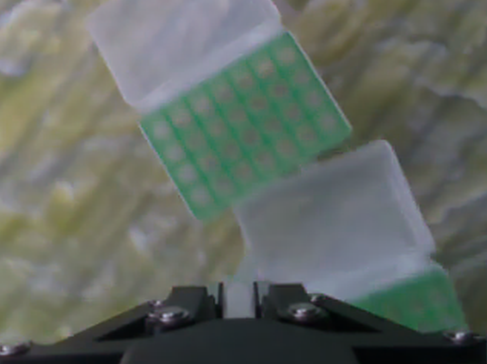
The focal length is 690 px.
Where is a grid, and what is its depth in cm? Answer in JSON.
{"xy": [257, 119], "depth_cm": 48.0}
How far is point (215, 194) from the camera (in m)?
0.480
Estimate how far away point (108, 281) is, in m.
0.623
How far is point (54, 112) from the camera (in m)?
0.614
